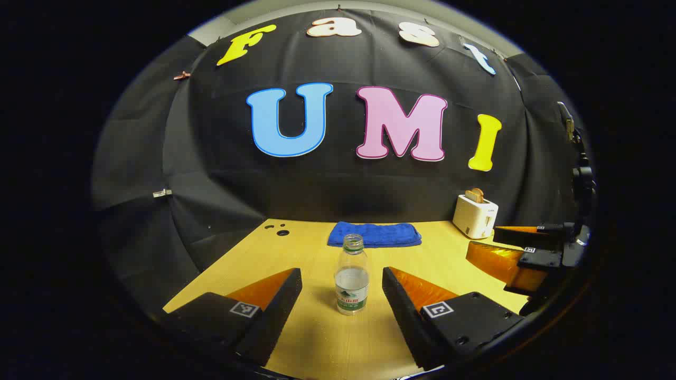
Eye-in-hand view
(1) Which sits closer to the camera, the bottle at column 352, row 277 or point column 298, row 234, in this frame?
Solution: The bottle at column 352, row 277
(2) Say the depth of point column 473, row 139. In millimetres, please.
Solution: 542 mm
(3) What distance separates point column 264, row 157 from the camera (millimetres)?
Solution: 607 mm
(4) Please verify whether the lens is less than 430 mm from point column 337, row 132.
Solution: No
